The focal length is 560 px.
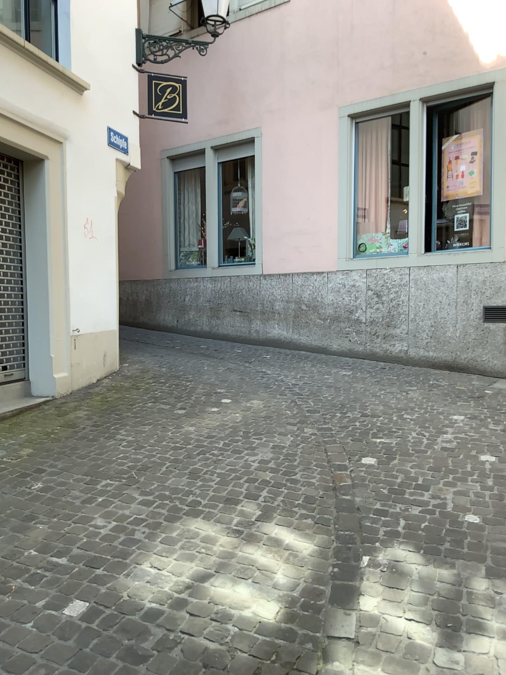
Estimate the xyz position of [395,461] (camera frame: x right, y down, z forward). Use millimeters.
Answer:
(937, 835, 3705)

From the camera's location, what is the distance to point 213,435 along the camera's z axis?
4.24 metres

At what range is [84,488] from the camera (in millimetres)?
3295

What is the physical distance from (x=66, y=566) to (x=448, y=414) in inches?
130

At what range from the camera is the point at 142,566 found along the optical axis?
8.11ft

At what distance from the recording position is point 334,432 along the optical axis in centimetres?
430

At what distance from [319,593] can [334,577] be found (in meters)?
0.14

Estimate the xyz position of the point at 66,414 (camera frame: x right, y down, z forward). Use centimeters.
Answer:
(-160, 67, 475)

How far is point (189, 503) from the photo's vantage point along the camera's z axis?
10.2ft

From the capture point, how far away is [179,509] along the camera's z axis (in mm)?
3041

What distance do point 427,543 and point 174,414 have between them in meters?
2.59

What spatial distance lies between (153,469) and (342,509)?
126 cm

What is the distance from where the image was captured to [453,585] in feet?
7.63

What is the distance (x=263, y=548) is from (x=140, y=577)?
0.59 metres

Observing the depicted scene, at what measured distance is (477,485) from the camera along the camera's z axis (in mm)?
3279

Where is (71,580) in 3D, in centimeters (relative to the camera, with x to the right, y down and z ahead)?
(-78, 104, 237)

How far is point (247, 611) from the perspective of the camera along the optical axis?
7.16ft
